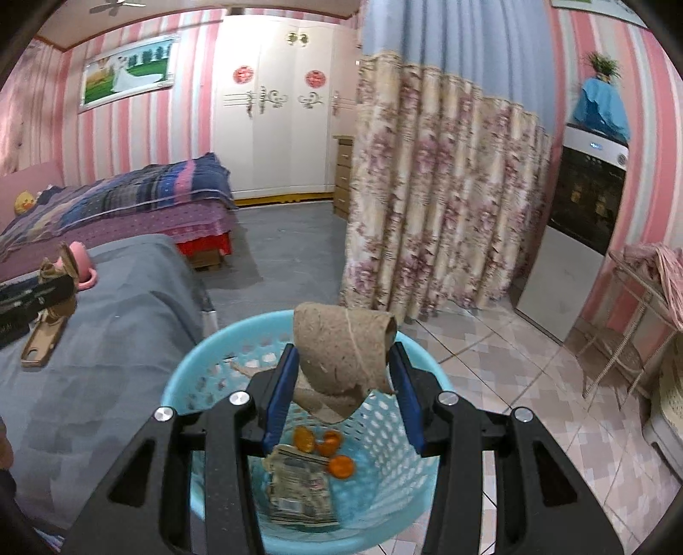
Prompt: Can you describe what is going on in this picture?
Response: A gripper with blue-tipped jaws holds a worn brown cardboard roll over a light blue plastic basket in a bedroom with pink striped walls.

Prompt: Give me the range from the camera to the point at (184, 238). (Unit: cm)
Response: Around 112.9cm.

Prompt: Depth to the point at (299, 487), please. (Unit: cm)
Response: Around 27.2cm.

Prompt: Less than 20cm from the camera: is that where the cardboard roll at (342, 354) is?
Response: Yes.

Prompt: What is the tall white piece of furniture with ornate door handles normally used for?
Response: It is normally used for storing clothes and other household items.

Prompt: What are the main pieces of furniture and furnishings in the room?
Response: Beds, a wardrobe, a curtain, a drawer unit and a folding rack

